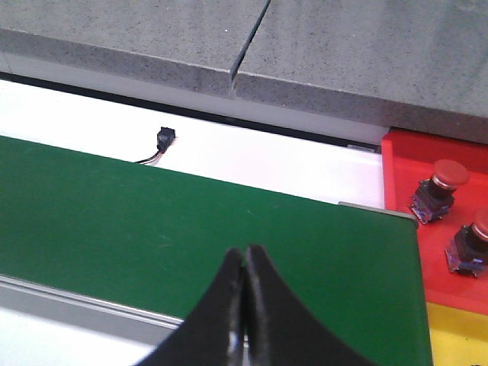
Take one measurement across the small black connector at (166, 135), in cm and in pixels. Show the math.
True size ≈ 3.2 cm
Edges: (166, 127), (166, 149)
Size in the image = 149 − 127 = 22 px
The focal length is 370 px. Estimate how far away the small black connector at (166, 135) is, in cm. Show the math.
Depth = focal length × true size ÷ size in the image = 370 × 3.2 ÷ 22 = 53.8 cm
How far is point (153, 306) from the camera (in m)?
0.293
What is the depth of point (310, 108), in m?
0.501
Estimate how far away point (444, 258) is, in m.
0.418
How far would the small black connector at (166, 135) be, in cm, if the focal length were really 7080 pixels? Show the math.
Depth = focal length × true size ÷ size in the image = 7080 × 3.2 ÷ 22 = 1029.8 cm
